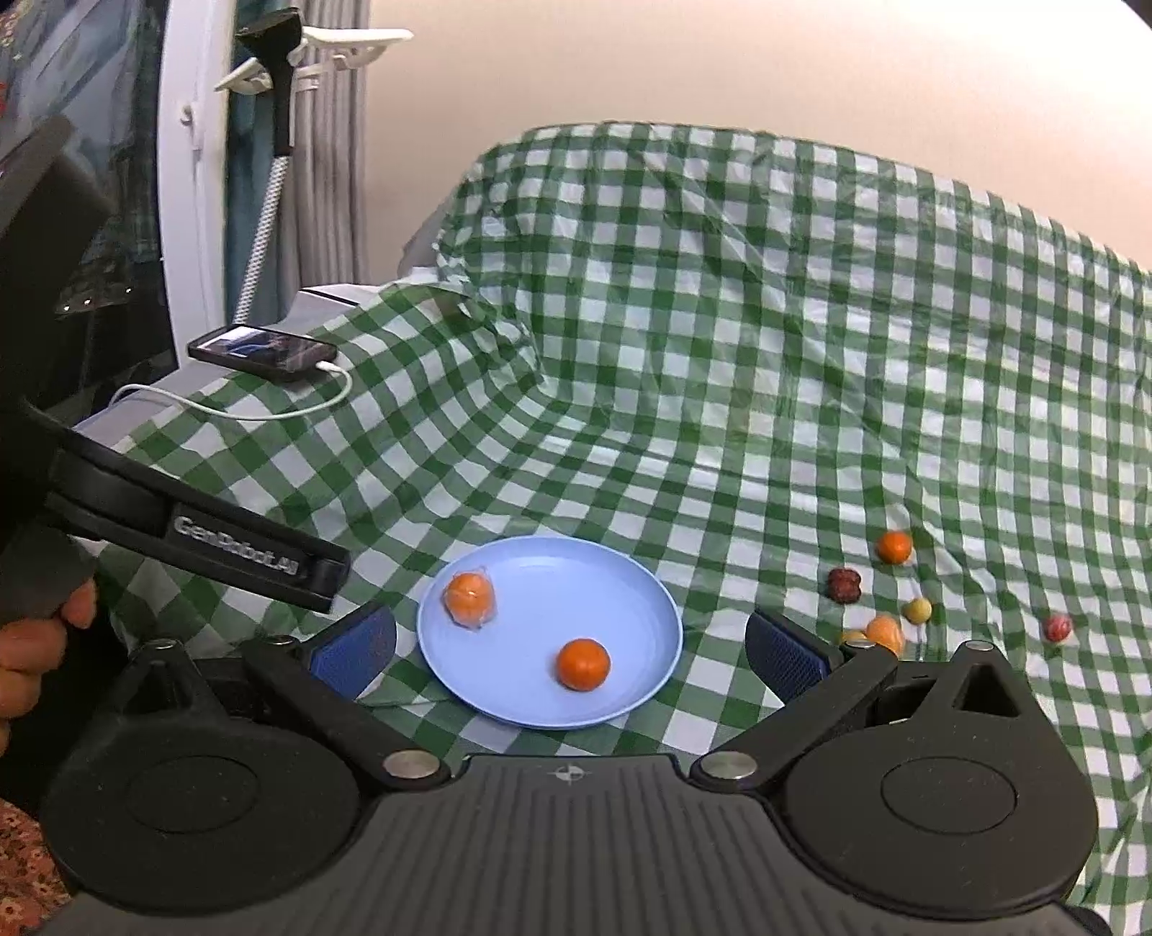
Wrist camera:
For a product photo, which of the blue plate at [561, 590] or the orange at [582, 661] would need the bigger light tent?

The blue plate

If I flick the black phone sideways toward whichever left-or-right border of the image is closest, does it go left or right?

Left

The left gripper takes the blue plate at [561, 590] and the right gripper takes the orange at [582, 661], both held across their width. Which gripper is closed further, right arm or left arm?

Right arm

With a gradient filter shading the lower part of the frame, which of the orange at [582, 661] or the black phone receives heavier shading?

The orange

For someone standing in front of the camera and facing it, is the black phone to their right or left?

Right

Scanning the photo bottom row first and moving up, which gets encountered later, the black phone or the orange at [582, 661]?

The black phone

